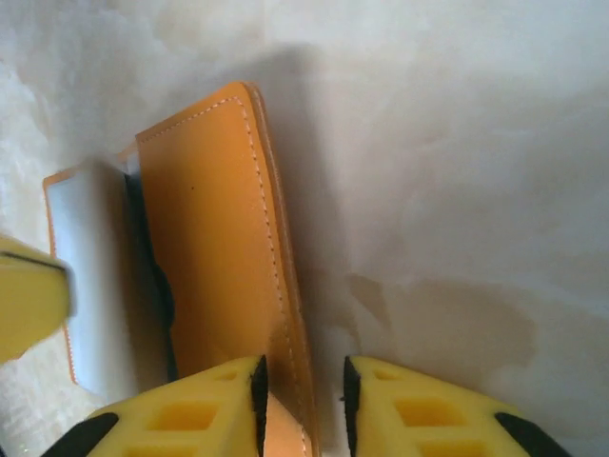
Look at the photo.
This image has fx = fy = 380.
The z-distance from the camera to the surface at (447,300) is 3 inches.
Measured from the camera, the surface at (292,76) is 4 inches away.
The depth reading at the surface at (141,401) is 3 inches.
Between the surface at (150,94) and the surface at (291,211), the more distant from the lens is the surface at (150,94).
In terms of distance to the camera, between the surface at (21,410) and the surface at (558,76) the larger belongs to the surface at (21,410).
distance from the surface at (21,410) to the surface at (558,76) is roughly 14 inches
